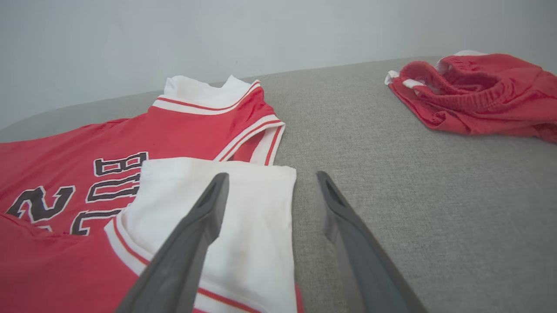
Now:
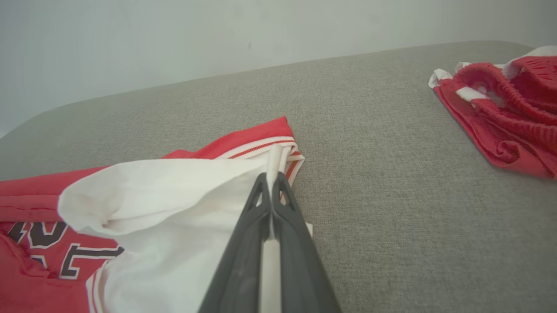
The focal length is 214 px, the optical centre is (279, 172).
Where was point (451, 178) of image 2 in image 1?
[400, 138]
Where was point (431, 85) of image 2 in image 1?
[386, 83]
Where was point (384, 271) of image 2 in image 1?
[354, 195]
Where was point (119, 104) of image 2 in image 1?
[118, 102]
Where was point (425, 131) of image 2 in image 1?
[381, 111]
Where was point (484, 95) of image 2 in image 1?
[422, 84]
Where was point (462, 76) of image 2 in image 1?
[406, 71]
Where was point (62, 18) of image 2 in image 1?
[57, 28]
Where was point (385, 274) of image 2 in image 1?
[355, 197]
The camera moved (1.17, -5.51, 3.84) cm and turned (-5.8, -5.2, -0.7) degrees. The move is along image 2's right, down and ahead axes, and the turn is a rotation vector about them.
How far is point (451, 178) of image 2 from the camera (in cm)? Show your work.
Match in image 1: (400, 138)
Lens distortion: small
Corrected for the turn = (400, 138) rotated by (5.8, 5.2, 0.7) degrees = (431, 114)
Parallax in y = 114 - 178 = -64 px
Pixels from centre = 114 - 172 = -58 px
Depth = (focal length * move down - pixels from centre * move ahead) / parallax = (214 * (-5.51) - (-58) * 3.84) / (-64) = (-1179.14 - (-222.72)) / (-64) = -956.42 / (-64) = 14.9 cm
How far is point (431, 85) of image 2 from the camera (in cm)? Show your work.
Match in image 1: (386, 83)
Lens distortion: small
Corrected for the turn = (386, 83) rotated by (5.8, 5.2, 0.7) degrees = (419, 52)
Parallax in y = 52 - 85 = -33 px
Pixels from centre = 52 - 172 = -120 px
Depth = (focal length * move down - pixels from centre * move ahead) / parallax = (214 * (-5.51) - (-120) * 3.84) / (-33) = (-1179.14 - (-460.8)) / (-33) = -718.34 / (-33) = 21.8 cm
